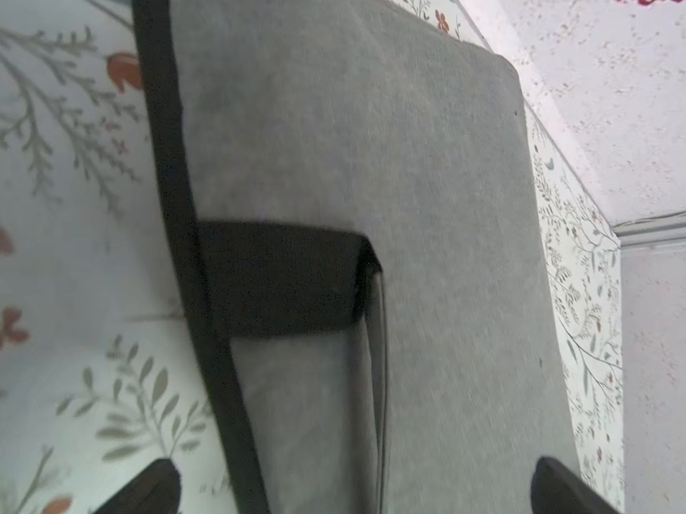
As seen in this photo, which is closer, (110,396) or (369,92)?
(110,396)

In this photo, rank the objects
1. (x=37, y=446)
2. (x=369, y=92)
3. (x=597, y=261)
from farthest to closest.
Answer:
(x=597, y=261) > (x=369, y=92) > (x=37, y=446)

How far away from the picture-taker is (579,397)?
36.4 cm

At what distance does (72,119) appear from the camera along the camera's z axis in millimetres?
133

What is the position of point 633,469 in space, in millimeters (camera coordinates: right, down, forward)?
(442, 303, 522)

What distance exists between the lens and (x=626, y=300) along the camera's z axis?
606 mm

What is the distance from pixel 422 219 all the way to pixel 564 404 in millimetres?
215

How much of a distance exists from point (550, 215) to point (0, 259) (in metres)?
0.422

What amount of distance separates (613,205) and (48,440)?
71.5 centimetres

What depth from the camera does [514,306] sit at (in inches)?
9.40

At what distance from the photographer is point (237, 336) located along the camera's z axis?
13.9 centimetres

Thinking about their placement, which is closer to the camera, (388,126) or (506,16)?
(388,126)

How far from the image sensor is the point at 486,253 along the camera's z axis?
0.223 m

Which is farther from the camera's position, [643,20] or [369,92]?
[643,20]

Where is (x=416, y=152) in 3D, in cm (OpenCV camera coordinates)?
(3.9, -5.1, 19.2)

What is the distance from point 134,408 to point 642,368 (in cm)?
70.9

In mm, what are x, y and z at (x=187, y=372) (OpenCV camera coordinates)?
(-58, 41, 142)

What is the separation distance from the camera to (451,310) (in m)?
0.190

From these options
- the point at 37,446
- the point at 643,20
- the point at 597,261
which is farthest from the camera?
the point at 597,261

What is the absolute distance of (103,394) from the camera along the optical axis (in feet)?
0.418

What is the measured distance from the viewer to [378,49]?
7.34 inches

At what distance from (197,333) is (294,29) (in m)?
0.120

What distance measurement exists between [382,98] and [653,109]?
1.397 feet
